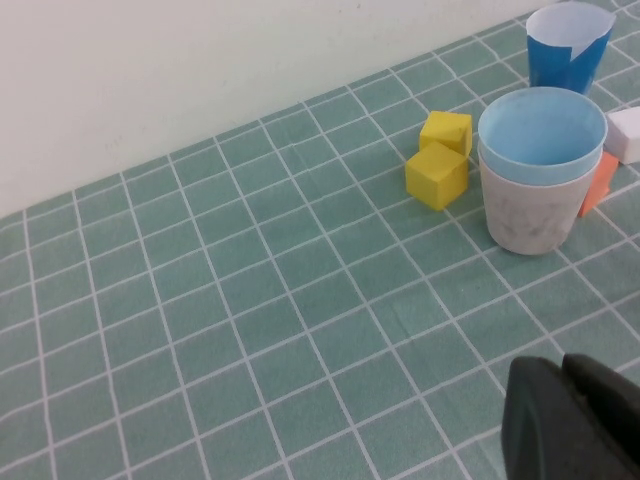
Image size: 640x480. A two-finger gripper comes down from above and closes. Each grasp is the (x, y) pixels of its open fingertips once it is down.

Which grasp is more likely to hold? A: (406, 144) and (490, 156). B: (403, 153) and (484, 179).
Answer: A

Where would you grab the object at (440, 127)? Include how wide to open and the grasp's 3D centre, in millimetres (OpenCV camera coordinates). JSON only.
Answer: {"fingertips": [[398, 176], [487, 155]], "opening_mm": 77, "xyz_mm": [104, -69, 520]}

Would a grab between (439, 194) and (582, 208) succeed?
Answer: No

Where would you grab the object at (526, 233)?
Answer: [[467, 154], [611, 162]]

